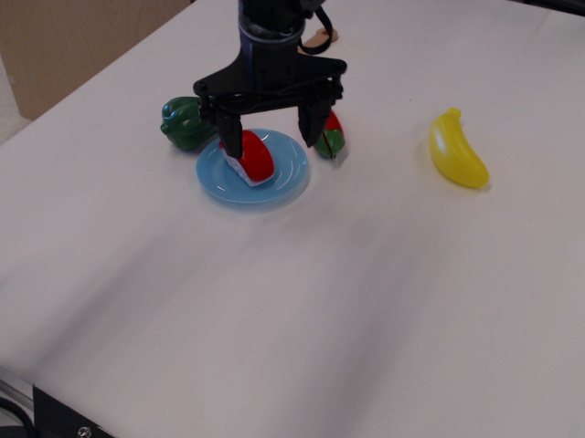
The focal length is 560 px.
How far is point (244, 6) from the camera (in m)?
0.317
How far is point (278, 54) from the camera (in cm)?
33.6
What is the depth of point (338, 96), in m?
0.390
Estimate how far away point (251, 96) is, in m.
0.380
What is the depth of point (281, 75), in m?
0.351
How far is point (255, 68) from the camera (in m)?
0.342
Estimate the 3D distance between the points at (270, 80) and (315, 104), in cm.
4.0
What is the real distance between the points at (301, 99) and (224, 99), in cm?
5.3
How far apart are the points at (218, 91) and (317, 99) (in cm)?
6.9
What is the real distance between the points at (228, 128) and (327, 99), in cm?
7.0
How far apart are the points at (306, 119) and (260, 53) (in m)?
0.084
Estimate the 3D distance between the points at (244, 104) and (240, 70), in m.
0.022
